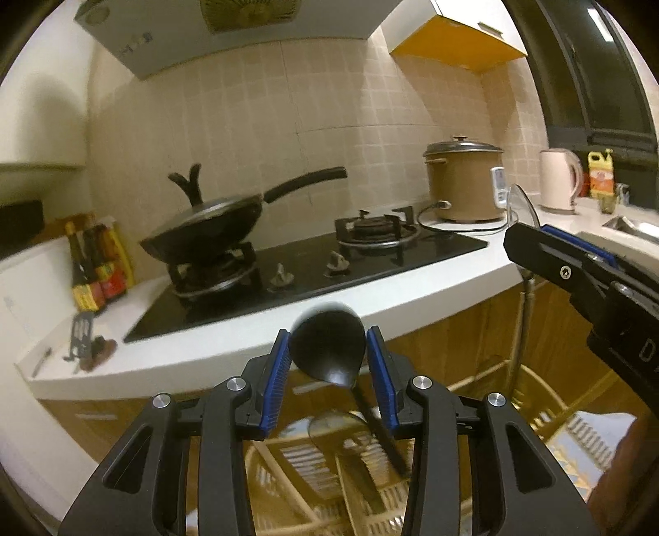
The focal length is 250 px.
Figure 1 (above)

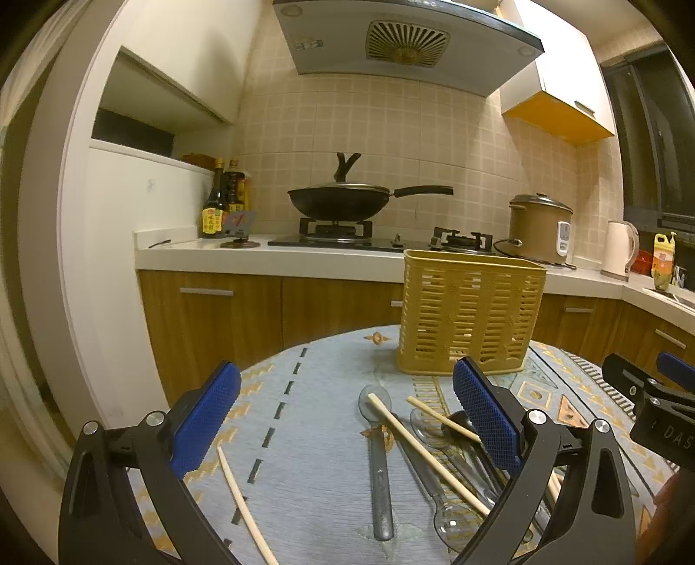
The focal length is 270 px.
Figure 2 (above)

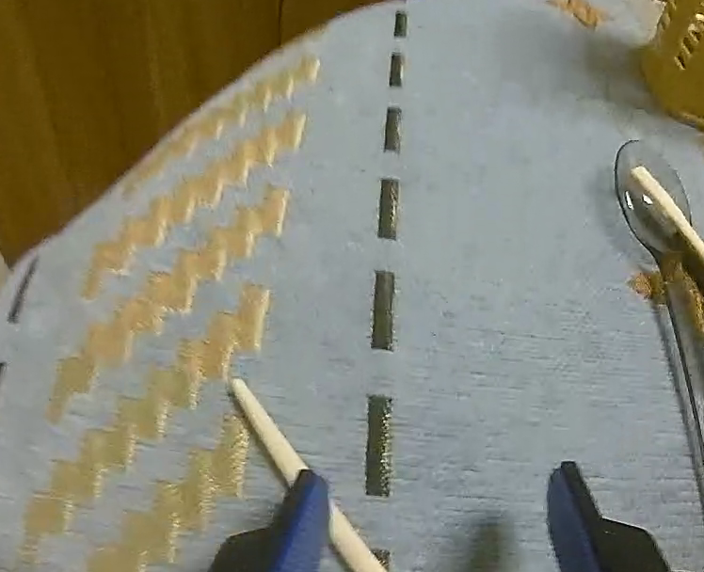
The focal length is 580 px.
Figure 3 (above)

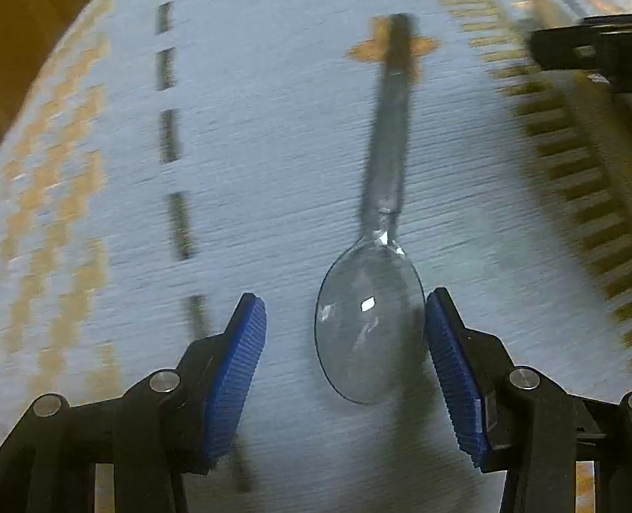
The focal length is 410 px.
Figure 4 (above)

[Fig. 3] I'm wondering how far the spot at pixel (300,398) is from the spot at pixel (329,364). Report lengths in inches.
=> 0.5 inches
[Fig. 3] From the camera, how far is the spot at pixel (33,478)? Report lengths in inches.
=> 5.3 inches
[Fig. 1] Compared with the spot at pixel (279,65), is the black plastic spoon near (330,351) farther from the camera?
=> nope
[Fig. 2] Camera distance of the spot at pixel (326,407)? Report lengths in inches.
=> 9.9 inches
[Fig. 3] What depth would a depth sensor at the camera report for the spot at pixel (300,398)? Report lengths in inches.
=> 5.8 inches
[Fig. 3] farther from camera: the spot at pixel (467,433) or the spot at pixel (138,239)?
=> the spot at pixel (138,239)
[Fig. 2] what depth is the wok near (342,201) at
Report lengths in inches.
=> 26.9 inches
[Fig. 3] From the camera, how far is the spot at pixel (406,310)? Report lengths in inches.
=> 6.5 inches
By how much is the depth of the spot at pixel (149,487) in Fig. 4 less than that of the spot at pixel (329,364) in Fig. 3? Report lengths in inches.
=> 3.8 inches
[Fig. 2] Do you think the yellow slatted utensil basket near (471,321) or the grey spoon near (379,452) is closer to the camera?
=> the grey spoon
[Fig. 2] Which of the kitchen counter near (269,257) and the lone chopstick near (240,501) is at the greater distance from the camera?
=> the kitchen counter
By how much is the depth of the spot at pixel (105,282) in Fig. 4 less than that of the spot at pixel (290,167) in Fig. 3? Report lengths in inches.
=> 2.2 inches
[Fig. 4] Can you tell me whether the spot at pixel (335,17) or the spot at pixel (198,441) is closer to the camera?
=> the spot at pixel (198,441)
